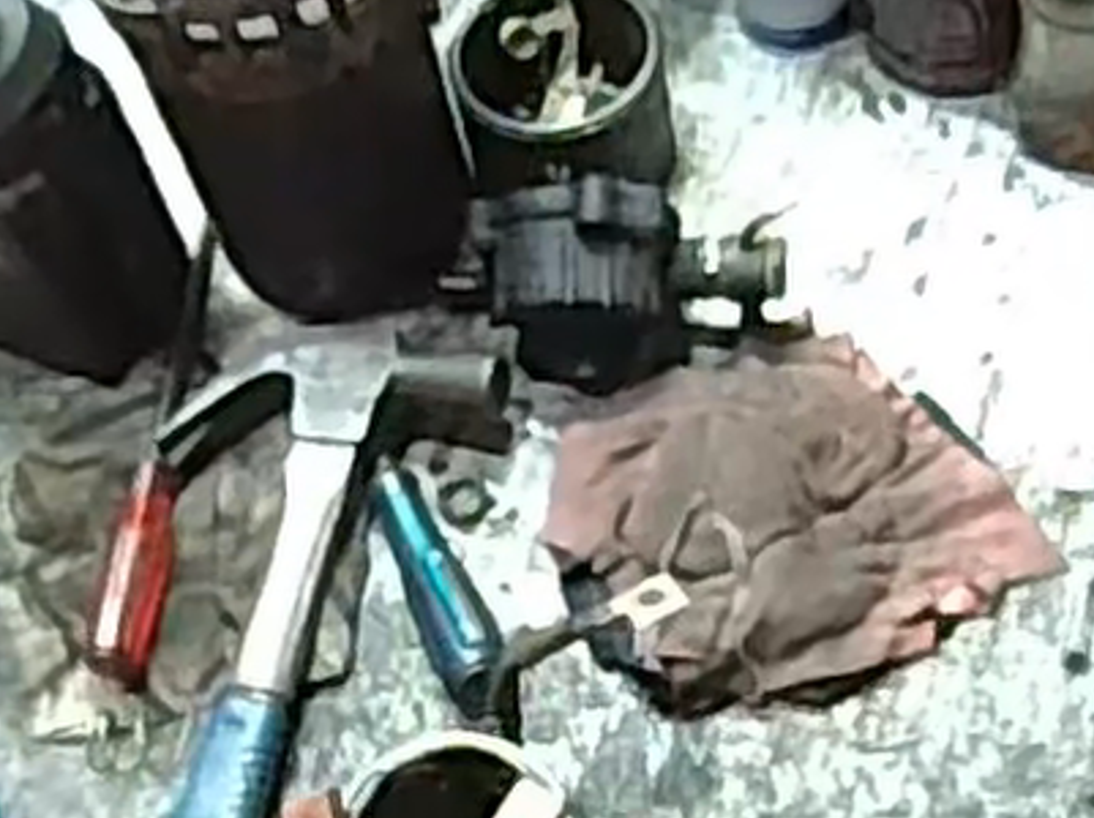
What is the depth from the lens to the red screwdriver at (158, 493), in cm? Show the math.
Edge pixels: (213, 237), (112, 686)
Actual span parallel to the image plane ≈ 18.7 cm
Span in pixels = √((213 - 112)² + (686 - 237)²) = 460 px
Focal length ≈ 1910 px
Depth = focal length × actual span / span in pixels = 1910 × 18.7 / 460 = 77.6 cm
